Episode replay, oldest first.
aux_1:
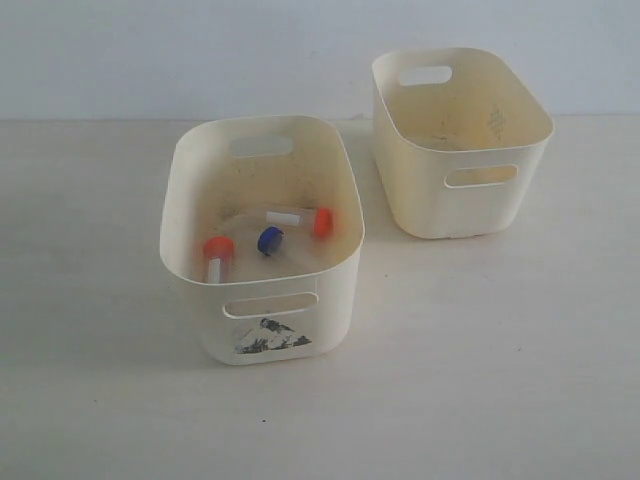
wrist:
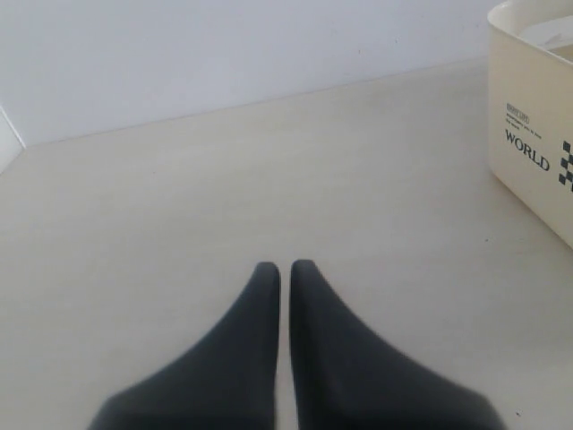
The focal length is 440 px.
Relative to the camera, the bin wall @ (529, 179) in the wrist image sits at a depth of 355 mm.
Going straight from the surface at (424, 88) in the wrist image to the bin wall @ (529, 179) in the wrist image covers 293 mm.
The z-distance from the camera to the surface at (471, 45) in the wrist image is 644 mm.
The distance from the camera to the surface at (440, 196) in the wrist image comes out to 418 mm.
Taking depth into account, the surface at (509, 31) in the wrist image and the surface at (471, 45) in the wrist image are 349 mm apart.
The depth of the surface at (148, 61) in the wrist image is 650 mm.
